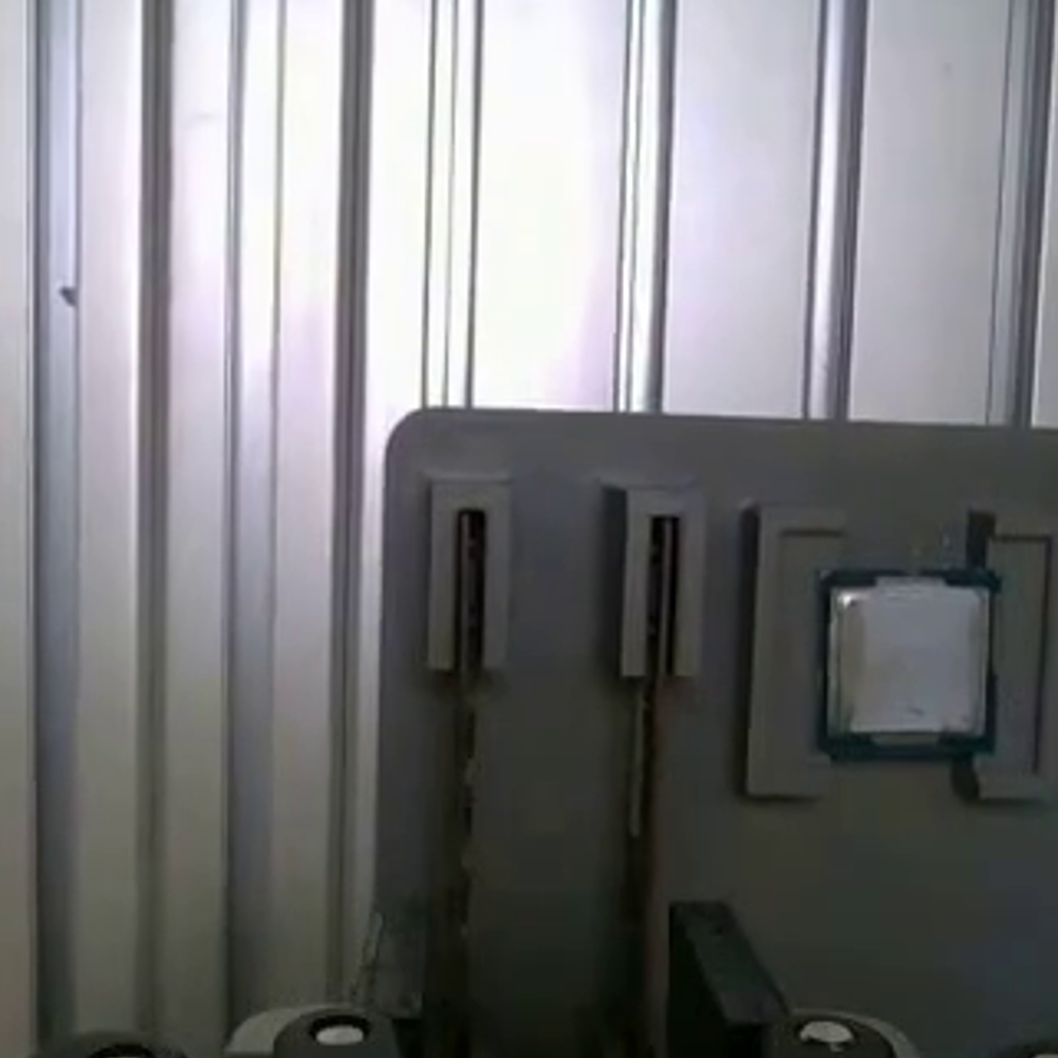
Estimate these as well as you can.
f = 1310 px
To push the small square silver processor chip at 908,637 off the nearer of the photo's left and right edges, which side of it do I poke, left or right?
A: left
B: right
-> A
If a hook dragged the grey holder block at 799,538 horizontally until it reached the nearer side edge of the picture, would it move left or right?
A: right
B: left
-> A
